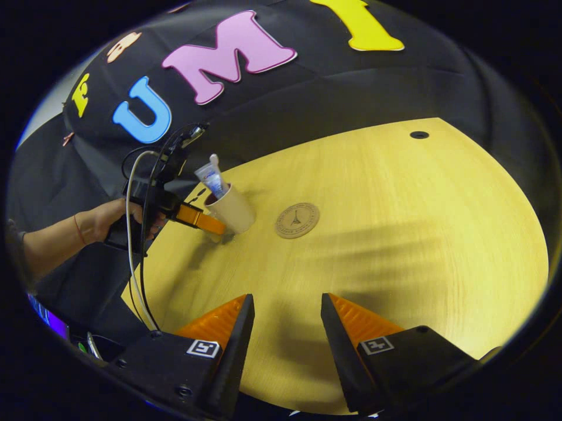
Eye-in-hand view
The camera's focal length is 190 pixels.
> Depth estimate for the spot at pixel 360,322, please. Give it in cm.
about 9cm
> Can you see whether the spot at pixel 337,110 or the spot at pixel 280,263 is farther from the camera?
the spot at pixel 337,110
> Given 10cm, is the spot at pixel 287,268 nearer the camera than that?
no
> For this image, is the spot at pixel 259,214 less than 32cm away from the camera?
no
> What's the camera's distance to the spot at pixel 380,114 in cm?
about 46cm
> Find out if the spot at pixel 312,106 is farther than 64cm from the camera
no
